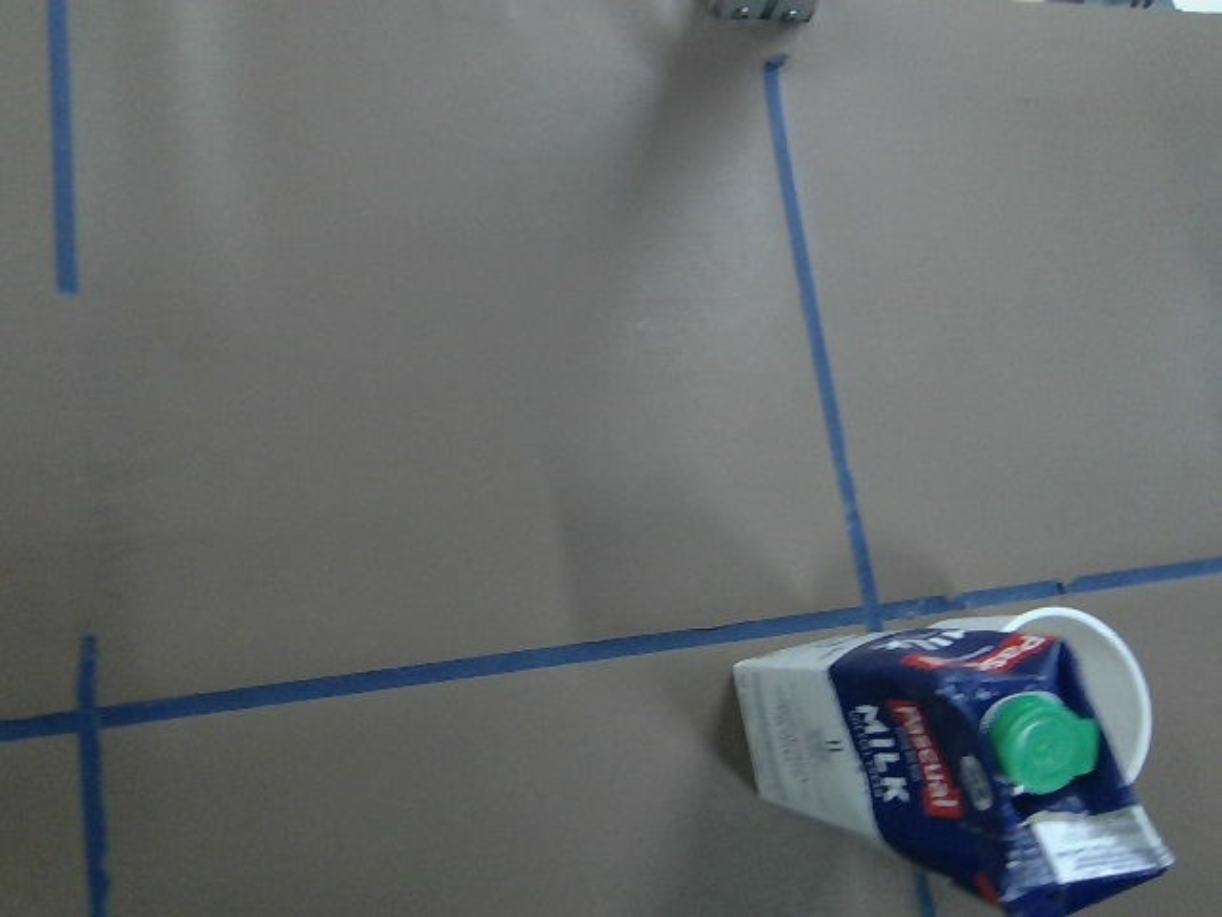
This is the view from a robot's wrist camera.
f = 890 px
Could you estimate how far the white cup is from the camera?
approximately 448 millimeters

